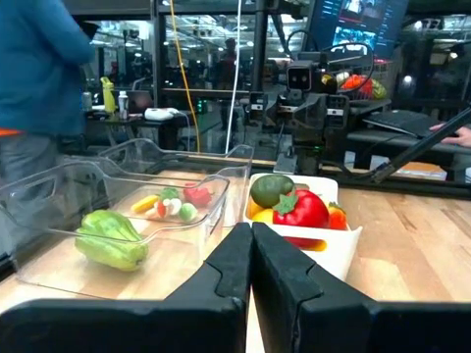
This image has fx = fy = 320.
the red tomato at (x=300, y=211) span across	6 cm
depth to the red tomato at (x=300, y=211)	36 cm
